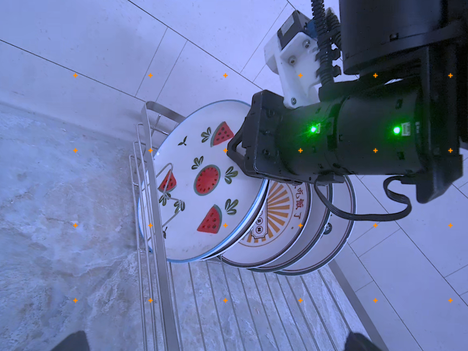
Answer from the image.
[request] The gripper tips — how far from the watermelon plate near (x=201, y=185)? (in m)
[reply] ~0.255 m
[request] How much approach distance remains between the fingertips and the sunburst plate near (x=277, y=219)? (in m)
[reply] ~0.274 m
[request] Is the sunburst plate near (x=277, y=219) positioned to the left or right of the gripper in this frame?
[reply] Right
